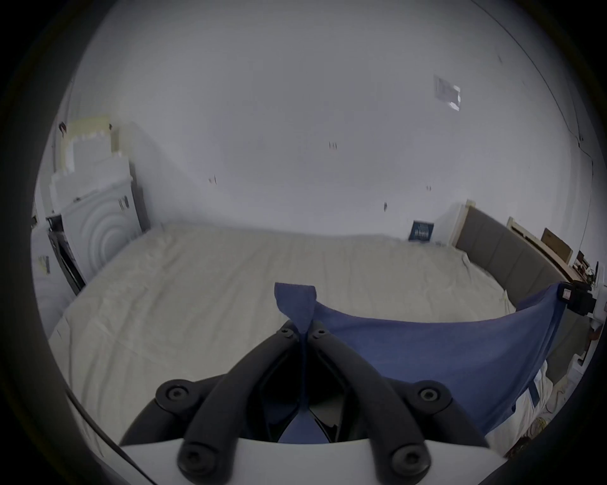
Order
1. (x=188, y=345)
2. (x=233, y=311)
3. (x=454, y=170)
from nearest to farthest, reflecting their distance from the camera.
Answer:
(x=188, y=345)
(x=233, y=311)
(x=454, y=170)

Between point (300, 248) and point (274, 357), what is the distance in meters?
0.738

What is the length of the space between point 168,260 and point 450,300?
1.158 meters

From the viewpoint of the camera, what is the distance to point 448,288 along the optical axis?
57.7cm

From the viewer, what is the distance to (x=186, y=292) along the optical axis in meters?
0.492

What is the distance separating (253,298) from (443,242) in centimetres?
125.0

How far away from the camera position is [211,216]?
0.974 meters

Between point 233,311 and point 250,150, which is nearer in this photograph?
point 233,311

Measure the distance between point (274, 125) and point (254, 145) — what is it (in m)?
0.143

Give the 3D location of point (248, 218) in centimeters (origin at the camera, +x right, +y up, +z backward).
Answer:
(-31.6, 14.3, -97.7)

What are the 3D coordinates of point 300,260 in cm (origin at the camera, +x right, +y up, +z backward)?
(-1.5, -7.0, -72.1)

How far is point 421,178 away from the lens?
836 millimetres

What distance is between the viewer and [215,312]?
448mm

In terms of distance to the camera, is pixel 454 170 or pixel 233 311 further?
pixel 454 170

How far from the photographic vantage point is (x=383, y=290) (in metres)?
0.582

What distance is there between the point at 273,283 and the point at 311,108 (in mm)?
797

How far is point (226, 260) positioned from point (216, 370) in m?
0.442

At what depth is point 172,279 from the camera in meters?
0.530

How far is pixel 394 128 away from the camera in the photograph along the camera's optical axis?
719 millimetres

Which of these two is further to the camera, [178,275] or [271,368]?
[178,275]

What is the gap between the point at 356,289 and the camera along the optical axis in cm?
58.8

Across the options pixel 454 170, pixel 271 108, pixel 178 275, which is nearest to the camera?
pixel 178 275

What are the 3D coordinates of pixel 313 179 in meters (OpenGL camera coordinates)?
(0.047, 0.324, -0.872)
